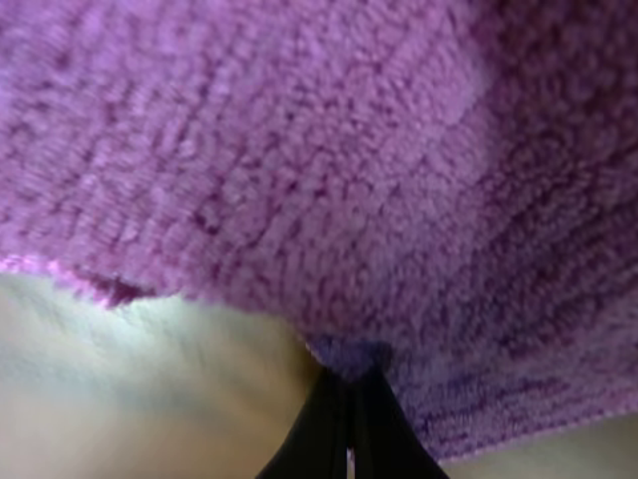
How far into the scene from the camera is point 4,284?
8.9 centimetres

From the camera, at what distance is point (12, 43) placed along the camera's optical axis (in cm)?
6.8

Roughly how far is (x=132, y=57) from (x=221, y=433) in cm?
8.3

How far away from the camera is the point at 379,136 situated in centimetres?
7.4

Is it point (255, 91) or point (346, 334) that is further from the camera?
point (346, 334)

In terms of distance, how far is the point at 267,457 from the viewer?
107 mm

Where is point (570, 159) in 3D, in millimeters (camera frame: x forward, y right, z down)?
(76, 46, -15)

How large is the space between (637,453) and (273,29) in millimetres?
130

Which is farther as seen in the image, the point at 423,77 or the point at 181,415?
the point at 181,415

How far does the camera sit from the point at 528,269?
3.41 inches

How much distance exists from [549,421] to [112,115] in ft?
0.375

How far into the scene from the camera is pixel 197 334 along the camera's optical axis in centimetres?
9.3

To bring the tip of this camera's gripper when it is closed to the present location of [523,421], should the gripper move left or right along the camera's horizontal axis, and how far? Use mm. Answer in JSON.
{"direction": "right", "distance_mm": 44}

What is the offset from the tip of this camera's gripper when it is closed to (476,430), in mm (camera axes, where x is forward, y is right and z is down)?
(7, 33, 12)

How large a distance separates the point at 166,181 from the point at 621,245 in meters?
0.089

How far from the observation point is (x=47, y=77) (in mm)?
70

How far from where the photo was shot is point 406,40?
6.7 centimetres

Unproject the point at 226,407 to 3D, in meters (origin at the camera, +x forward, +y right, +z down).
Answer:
(0.101, -0.021, 0.039)

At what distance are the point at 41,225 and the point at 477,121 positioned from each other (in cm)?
8.1

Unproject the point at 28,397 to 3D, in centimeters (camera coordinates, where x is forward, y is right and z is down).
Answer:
(10.1, -6.5, 3.5)

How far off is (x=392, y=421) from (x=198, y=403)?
5.3cm

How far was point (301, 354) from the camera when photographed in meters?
0.095

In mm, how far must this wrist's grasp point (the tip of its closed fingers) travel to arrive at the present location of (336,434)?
31

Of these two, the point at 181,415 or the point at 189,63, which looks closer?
the point at 189,63
